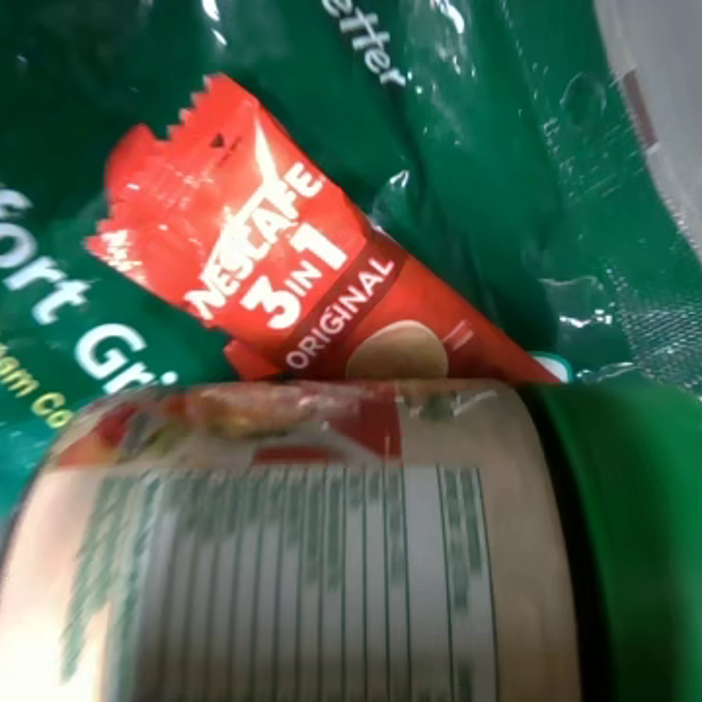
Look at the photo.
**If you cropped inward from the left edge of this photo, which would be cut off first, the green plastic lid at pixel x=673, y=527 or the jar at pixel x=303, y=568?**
the jar

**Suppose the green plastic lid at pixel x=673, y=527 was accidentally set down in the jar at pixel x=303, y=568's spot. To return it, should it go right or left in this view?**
right

